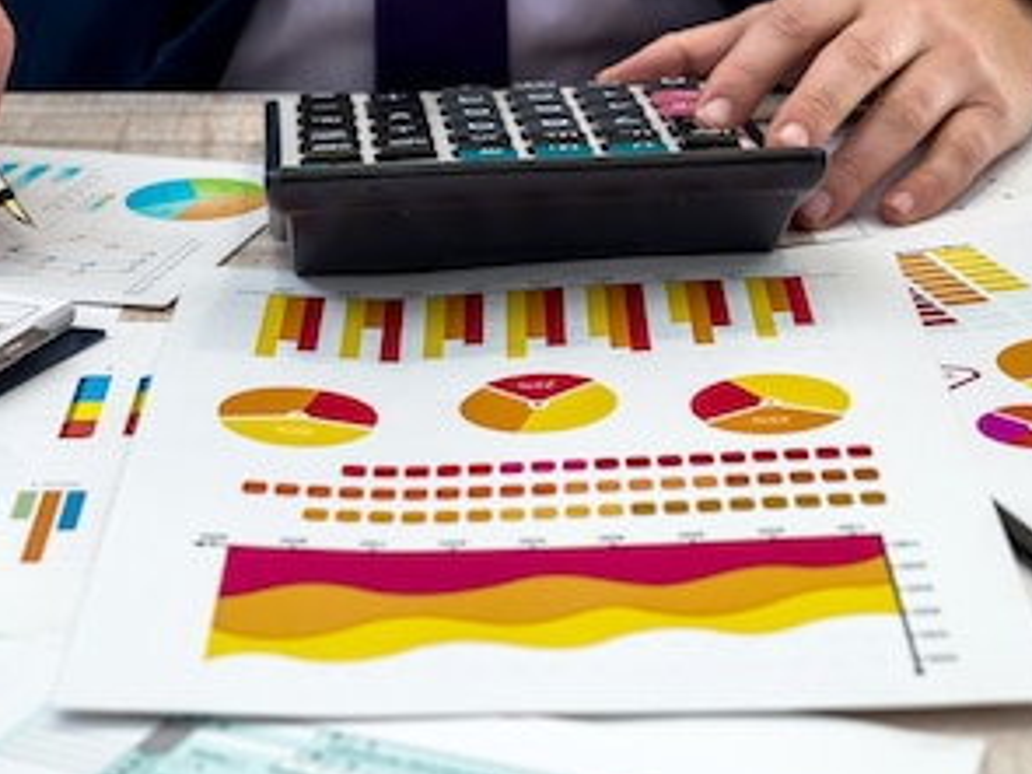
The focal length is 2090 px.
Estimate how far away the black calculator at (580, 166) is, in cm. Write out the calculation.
Edge pixels: (265, 187), (828, 159)
Real size ≈ 17.0 cm
Apparent size = √((828 - 265)² + (187 - 159)²) = 564 px
Depth = focal length × real size / apparent size = 2090 × 17.0 / 564 = 63.0 cm
